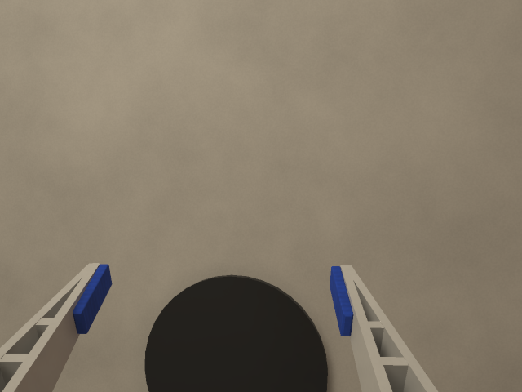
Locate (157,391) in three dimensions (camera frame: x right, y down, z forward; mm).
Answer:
(-52, 97, 221)

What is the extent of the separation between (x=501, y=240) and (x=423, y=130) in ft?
0.20

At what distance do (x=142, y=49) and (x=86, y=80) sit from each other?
0.113 ft

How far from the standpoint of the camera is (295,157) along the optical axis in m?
0.21

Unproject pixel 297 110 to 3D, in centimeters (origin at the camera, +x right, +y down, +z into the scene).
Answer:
(1.7, -4.1, 21.2)

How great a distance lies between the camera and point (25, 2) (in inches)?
9.31

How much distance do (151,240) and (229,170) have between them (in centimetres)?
5.4

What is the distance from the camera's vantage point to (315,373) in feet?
0.68

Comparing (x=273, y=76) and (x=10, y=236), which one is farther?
(x=10, y=236)

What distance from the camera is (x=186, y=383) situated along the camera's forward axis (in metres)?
0.22

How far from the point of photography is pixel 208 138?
220 millimetres

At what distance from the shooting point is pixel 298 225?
0.21 m

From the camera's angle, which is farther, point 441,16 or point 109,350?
point 109,350

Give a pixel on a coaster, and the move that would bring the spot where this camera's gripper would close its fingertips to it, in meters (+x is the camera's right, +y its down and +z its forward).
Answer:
(235, 341), offset (-0.002, 0.050, 0.101)

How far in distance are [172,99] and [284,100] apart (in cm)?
5.7

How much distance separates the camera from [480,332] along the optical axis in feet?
0.65

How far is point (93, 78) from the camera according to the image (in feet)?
0.76
